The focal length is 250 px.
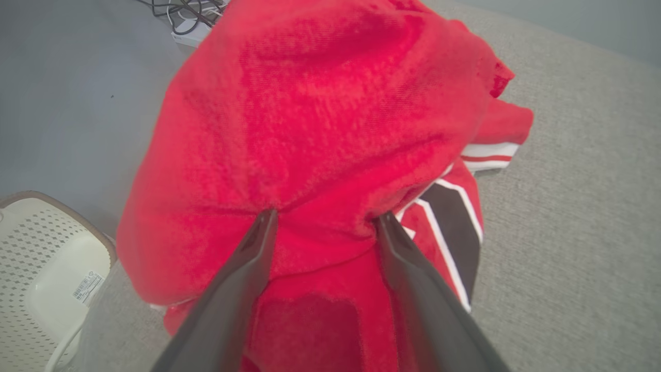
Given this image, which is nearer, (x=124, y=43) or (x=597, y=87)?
(x=597, y=87)

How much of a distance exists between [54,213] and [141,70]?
60.8 cm

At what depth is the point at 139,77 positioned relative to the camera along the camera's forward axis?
2.580ft

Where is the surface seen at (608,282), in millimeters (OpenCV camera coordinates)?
(150, 47, 129)

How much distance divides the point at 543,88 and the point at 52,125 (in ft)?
3.45

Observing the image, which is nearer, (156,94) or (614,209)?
(614,209)

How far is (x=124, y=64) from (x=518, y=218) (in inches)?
44.65

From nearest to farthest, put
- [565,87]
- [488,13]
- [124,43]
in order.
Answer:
[565,87] < [488,13] < [124,43]

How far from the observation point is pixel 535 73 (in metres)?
0.20

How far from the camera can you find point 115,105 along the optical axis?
0.74 metres

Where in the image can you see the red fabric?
(320, 129)

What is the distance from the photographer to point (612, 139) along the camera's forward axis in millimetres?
171

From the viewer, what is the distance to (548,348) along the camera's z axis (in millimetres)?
118

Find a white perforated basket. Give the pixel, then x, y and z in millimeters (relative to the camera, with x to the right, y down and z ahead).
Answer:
(46, 258), at (-494, 107, 415)

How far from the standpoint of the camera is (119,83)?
30.67 inches

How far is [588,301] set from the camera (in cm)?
12.6

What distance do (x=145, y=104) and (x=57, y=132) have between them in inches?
9.19

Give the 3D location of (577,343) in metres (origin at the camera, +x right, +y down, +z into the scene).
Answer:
(0.123, 0.073, 0.118)

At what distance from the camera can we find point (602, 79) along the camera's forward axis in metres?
0.20
